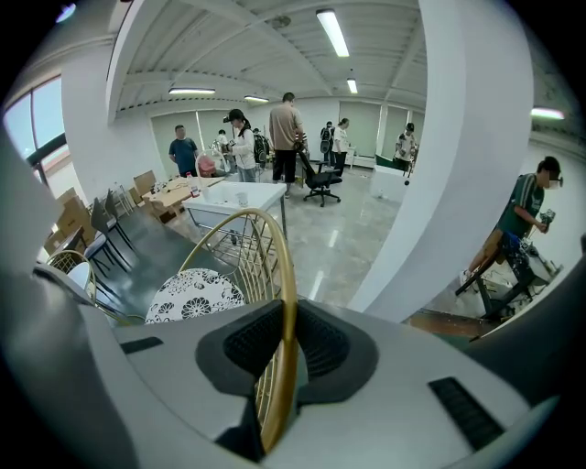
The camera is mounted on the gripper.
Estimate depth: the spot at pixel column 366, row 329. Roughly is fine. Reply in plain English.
62 mm or so.
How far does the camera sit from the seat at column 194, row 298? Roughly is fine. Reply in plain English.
348 mm from the camera.
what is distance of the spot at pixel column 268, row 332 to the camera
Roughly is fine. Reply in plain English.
Roughly 82 mm from the viewpoint.
